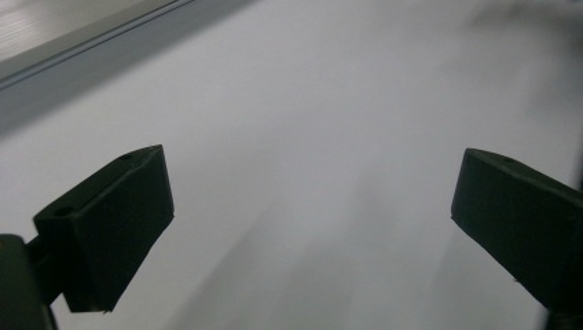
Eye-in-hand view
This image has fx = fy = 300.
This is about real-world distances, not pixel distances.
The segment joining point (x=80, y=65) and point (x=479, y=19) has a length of 12.2 inches.
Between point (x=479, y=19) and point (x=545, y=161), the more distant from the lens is point (x=479, y=19).
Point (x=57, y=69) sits 8.0 inches from the camera.
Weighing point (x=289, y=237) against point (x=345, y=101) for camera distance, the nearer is point (x=289, y=237).
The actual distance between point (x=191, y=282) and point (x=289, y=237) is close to 1.7 inches.
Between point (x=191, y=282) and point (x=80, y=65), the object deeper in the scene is point (x=80, y=65).
